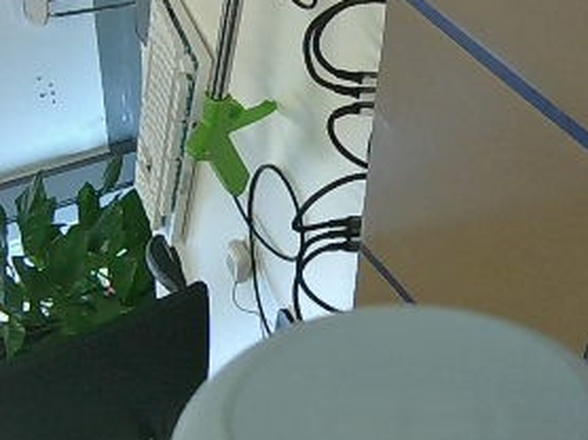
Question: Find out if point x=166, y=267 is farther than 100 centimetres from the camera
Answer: Yep

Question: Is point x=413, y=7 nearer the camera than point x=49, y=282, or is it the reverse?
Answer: Point x=413, y=7

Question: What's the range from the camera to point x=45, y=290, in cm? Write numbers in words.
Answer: Two hundred ninety-two centimetres

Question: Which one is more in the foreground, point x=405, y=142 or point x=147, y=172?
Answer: Point x=405, y=142

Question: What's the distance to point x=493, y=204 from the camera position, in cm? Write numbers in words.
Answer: Sixty-one centimetres

